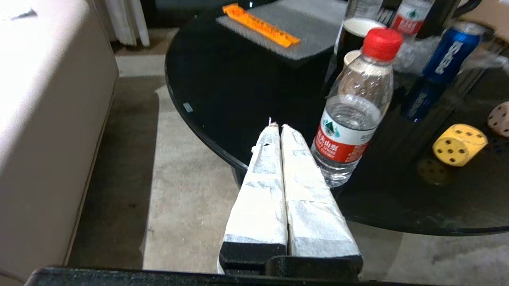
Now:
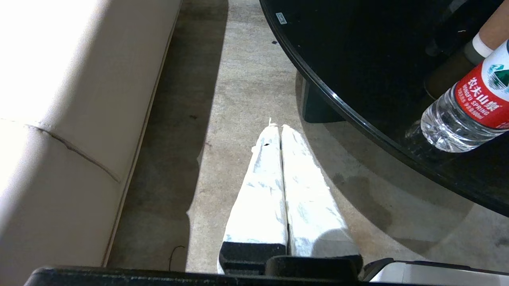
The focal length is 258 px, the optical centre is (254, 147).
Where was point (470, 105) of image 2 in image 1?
[323, 149]
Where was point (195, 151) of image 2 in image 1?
[136, 241]
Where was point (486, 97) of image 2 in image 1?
[328, 142]
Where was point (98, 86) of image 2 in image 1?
[15, 193]
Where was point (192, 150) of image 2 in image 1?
[133, 240]
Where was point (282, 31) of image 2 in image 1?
[190, 117]
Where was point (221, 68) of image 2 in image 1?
[157, 153]
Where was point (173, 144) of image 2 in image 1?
[112, 238]
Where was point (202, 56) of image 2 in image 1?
[137, 146]
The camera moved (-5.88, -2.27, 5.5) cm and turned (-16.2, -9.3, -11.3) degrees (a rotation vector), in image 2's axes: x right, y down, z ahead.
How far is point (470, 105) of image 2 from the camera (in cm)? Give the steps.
Same point in image 1: (323, 149)
Lens distortion: small
Corrected for the turn = (323, 149) rotated by (16.2, 9.3, 11.3) degrees = (379, 92)
Parallax in x = 379 - 470 = -91 px
Pixels from centre = 379 - 254 = 125 px
Depth = (focal length · move right - pixels from centre · move ahead) / parallax = (258 · (-5.88) - 125 · 5.5) / (-91) = (-1517.04 - 687.5) / (-91) = -2204.54 / (-91) = 24.2 cm
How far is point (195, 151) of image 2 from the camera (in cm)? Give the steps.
Same point in image 1: (136, 241)
Lens distortion: small
Corrected for the turn = (136, 241) rotated by (16.2, 9.3, 11.3) degrees = (180, 143)
Parallax in x = 180 - 195 = -15 px
Pixels from centre = 180 - 254 = -74 px
Depth = (focal length · move right - pixels from centre · move ahead) / parallax = (258 · (-5.88) - (-74) · 5.5) / (-15) = (-1517.04 - (-407)) / (-15) = -1110.04 / (-15) = 74.0 cm
